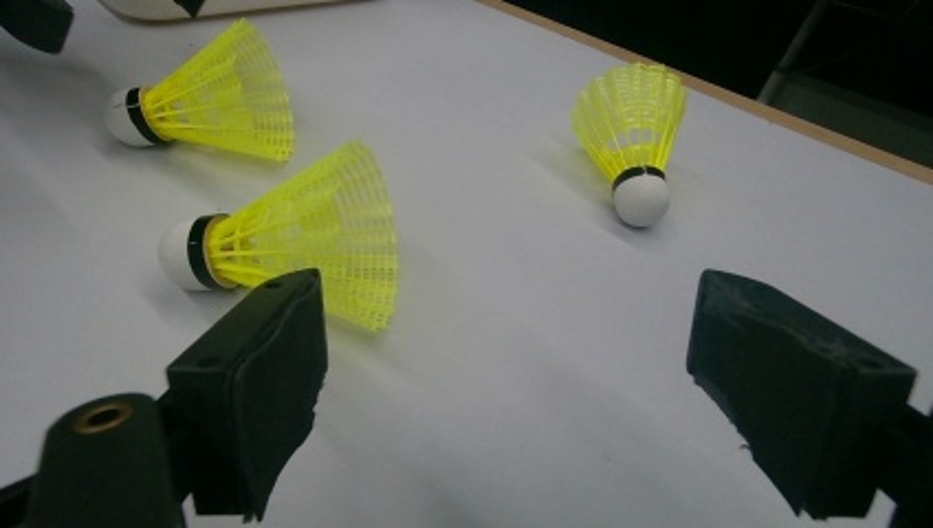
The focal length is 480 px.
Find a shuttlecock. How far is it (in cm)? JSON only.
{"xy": [626, 115], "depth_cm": 24.7}
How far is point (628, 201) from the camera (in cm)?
23.4
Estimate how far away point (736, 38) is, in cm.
145.0
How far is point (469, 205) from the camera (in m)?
0.24
